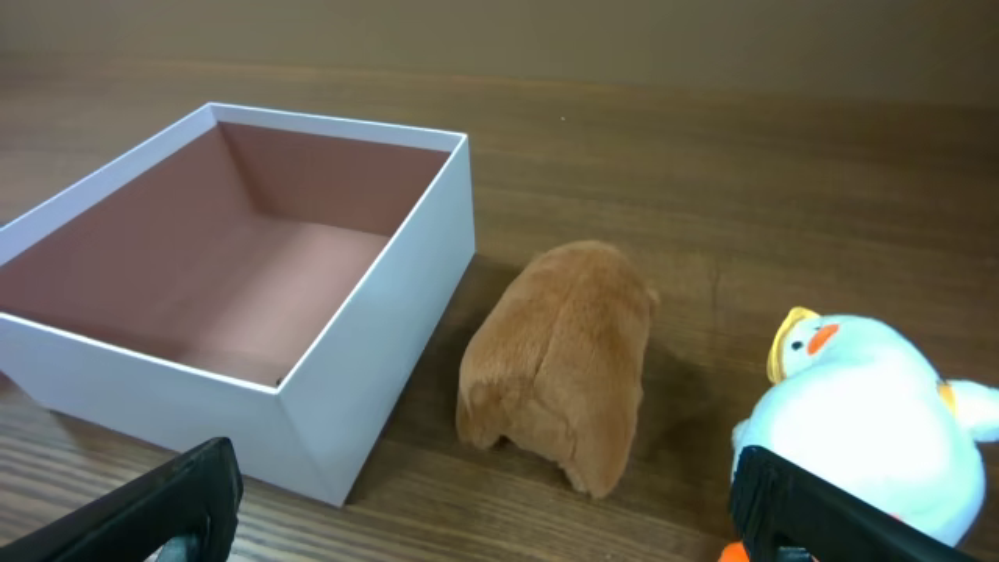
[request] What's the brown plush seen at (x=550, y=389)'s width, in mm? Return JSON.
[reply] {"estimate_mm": 71}
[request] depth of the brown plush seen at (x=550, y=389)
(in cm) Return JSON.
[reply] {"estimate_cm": 20}
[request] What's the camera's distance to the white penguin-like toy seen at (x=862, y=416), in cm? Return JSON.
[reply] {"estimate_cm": 17}
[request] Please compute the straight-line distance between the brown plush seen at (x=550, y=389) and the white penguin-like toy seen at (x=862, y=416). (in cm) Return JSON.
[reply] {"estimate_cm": 11}
